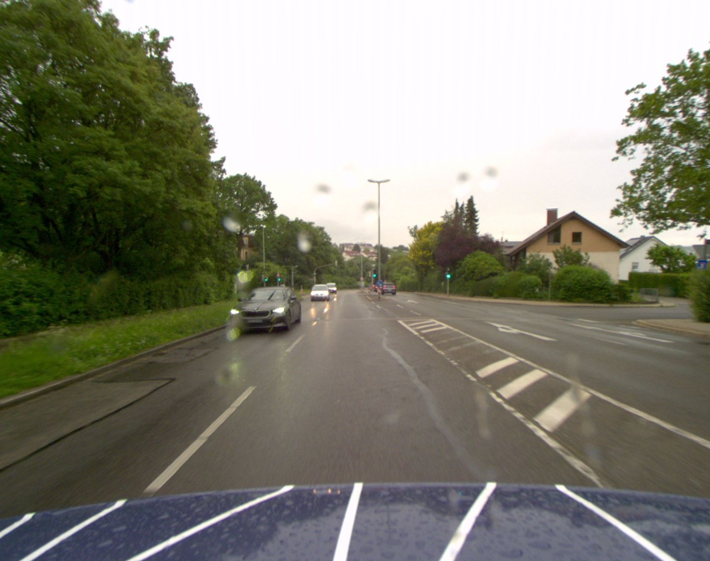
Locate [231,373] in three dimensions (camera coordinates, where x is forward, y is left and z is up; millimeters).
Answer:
(7577, 2365, -1785)

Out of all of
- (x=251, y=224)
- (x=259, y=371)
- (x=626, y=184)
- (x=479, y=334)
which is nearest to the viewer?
(x=259, y=371)

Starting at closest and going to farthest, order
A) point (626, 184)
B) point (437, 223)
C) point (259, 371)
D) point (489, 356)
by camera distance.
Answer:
point (259, 371)
point (489, 356)
point (626, 184)
point (437, 223)

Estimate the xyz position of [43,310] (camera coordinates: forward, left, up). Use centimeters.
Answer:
(1133, 887, -87)

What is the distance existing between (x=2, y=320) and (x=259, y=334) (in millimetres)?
6408

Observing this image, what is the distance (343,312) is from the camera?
21.4 metres

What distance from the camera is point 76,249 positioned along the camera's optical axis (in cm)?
1533

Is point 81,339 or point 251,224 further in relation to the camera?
point 251,224

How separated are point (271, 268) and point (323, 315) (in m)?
51.7

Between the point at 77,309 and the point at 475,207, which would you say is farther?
the point at 475,207

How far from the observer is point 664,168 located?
787 inches

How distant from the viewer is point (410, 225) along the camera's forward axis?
60758 mm

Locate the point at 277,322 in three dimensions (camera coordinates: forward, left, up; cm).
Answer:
(1256, 246, -133)

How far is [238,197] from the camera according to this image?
246 ft

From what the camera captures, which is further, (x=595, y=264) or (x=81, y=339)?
(x=595, y=264)

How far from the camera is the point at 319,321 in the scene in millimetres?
17051

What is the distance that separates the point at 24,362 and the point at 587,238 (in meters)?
47.9

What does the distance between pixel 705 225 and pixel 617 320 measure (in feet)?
25.6

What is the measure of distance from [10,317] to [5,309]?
254 millimetres

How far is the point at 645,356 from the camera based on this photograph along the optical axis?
830 cm

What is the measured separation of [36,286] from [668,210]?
92.2 ft

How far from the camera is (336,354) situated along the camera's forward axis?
9.14 meters

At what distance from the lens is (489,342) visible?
9862 mm
